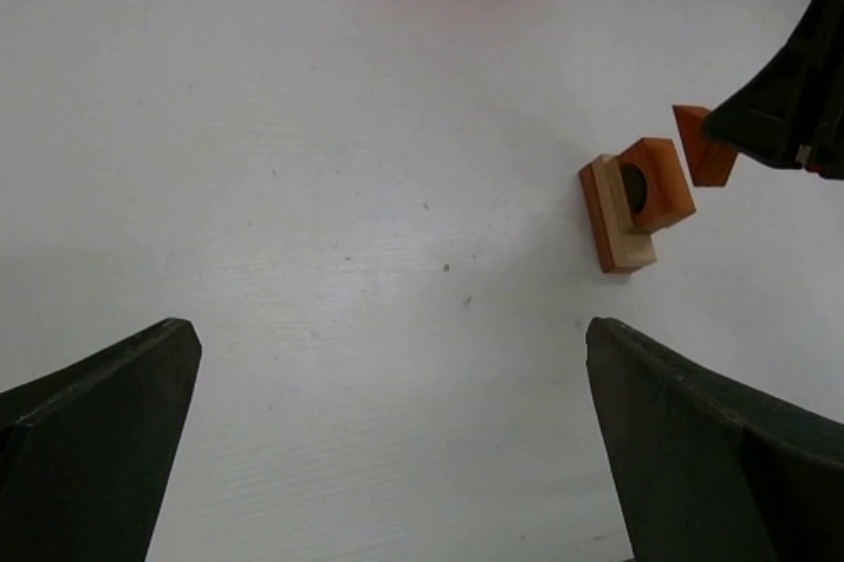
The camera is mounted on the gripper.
[request] The block located at (x=668, y=203): nearer than 30 inches to the end effector's fingertips?
A: Yes
B: No
[reply] A: Yes
